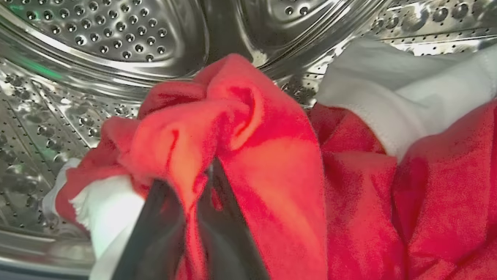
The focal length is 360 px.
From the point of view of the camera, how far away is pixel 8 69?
32.1cm

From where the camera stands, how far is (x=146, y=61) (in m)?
0.397

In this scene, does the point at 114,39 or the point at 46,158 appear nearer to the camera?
the point at 46,158

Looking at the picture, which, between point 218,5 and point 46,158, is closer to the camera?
point 46,158

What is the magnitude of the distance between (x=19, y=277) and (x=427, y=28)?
1.207ft

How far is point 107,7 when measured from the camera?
349 millimetres

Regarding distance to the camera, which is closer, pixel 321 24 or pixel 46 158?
pixel 46 158

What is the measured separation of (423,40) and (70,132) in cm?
34.0

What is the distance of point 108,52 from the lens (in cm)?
38.1

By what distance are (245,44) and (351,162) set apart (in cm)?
28.3

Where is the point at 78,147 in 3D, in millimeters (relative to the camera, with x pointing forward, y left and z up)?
(313, 156, -8)

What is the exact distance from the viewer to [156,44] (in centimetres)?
39.0

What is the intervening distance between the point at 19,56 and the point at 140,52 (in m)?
0.125

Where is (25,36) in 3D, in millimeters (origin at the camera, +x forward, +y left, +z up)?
(341, 232, 108)

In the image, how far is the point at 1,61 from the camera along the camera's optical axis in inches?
12.61

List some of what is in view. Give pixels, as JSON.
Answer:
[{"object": "clothes", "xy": [391, 227]}]

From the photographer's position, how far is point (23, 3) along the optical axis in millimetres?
323

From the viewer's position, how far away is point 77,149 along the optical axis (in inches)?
12.29
